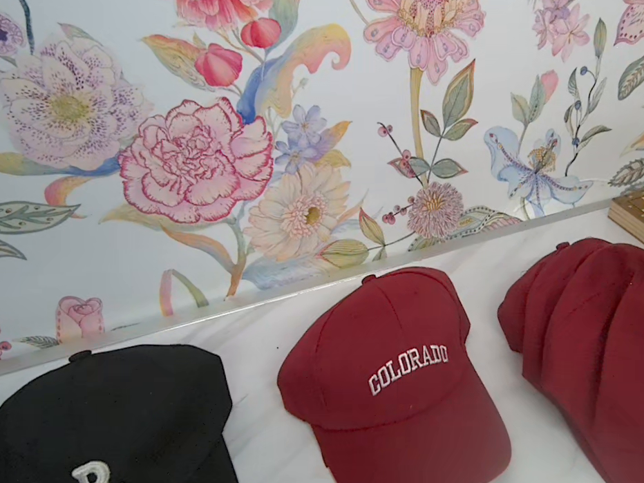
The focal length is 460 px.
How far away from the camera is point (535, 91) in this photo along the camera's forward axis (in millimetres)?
599

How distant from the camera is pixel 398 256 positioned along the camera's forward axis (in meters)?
0.668

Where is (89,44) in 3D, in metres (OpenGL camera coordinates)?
(-0.198, 0.164, -0.485)

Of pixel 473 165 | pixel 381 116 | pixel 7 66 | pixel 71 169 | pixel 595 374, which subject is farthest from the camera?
pixel 473 165

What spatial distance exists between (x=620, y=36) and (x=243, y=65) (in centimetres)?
50.6

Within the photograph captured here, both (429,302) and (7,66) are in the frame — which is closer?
(429,302)

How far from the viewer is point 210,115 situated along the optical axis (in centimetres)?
53.3

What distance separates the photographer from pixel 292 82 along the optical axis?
1.752 feet

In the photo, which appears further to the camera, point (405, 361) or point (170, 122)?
point (170, 122)

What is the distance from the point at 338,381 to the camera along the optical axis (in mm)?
407

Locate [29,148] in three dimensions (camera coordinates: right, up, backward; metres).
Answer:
(-0.261, 0.079, -0.516)

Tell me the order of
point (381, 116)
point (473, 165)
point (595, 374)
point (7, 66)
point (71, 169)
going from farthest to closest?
1. point (473, 165)
2. point (381, 116)
3. point (71, 169)
4. point (7, 66)
5. point (595, 374)

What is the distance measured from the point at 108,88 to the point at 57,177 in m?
0.100

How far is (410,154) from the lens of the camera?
60.3 cm

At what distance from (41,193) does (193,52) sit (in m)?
0.196

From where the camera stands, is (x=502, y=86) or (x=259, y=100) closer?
(x=259, y=100)

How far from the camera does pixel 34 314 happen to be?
594mm

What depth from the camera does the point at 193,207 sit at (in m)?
0.575

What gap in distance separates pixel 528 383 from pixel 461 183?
29.7 cm

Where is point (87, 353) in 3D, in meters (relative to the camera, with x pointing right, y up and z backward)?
(-0.186, -0.088, -0.444)

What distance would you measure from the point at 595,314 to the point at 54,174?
52.8 centimetres

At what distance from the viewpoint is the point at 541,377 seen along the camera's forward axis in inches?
16.12

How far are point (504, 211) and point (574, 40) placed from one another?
0.245 metres
